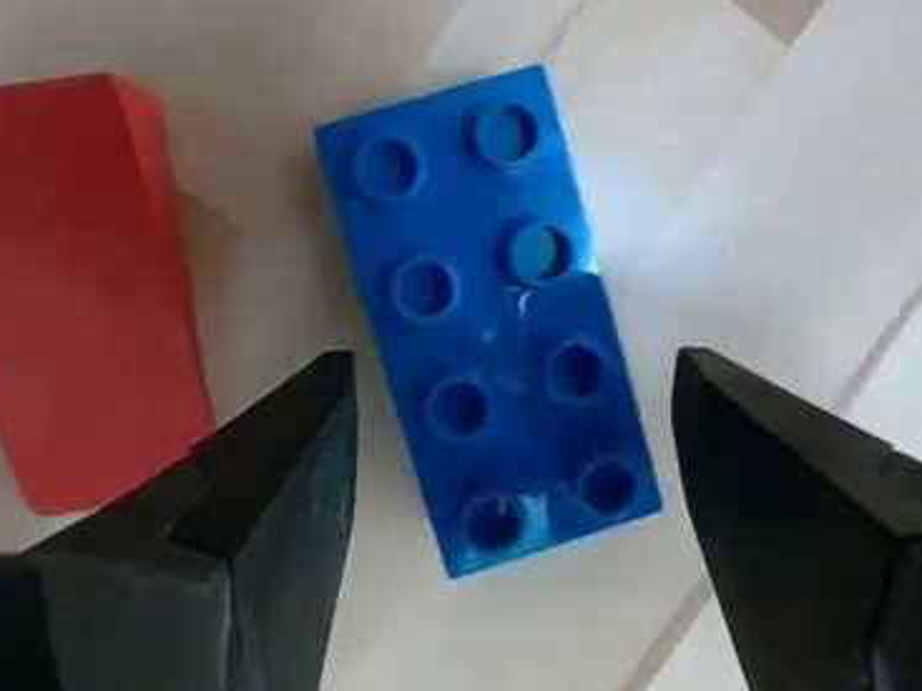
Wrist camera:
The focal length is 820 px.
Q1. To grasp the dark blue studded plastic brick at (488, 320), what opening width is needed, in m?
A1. Roughly 0.030 m.

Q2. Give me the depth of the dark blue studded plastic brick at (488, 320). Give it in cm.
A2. Roughly 10.7 cm.

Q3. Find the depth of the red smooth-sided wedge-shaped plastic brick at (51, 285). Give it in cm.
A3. Roughly 10.4 cm.

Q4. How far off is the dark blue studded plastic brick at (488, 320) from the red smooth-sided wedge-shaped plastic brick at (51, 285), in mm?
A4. Roughly 56 mm.

